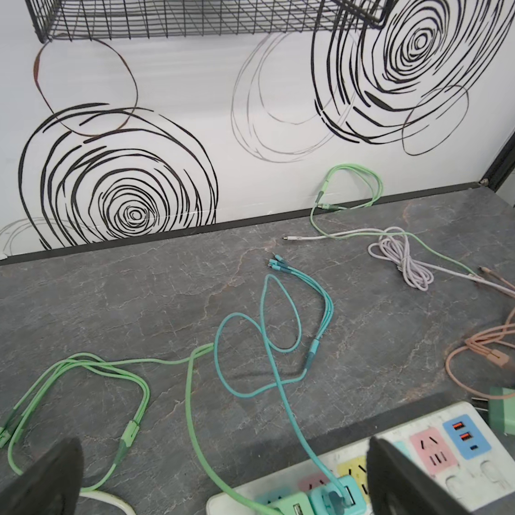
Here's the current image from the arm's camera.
Prompt: From the camera's view, is it untrue that the white power strip is not to the left of the teal plug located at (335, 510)?
Response: no

Prompt: Would telling the robot to swing its gripper leftward in the camera frame send it away from it or toward it, with respect to the teal plug?
Response: away from it

Prompt: Suppose the white power strip gets nudged to the right in the picture; would it end up more centred?
Response: no

